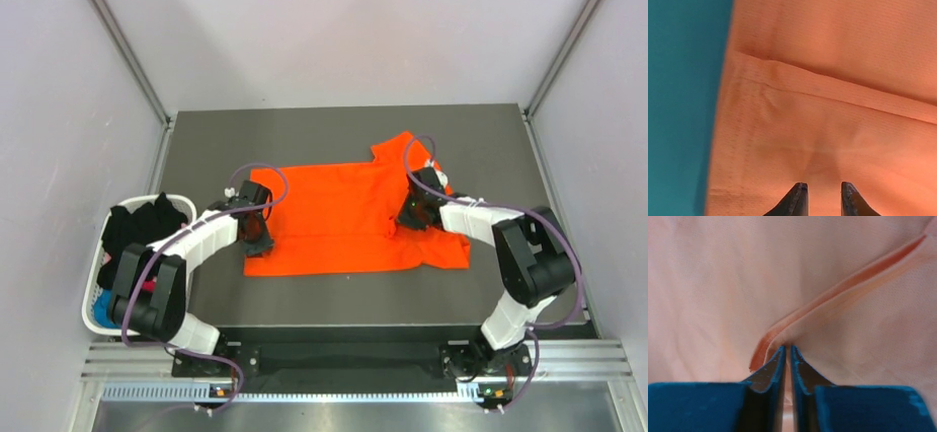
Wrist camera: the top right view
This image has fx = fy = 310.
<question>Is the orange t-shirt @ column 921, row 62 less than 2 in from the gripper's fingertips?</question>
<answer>No</answer>
